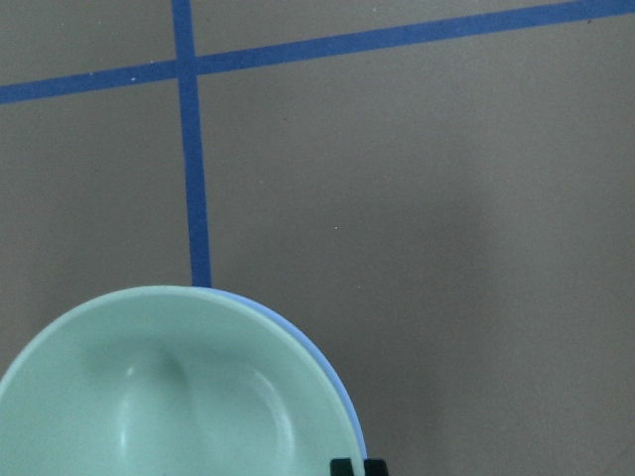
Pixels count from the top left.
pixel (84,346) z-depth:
18 centimetres
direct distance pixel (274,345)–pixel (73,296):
12 centimetres
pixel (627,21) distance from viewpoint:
22 centimetres
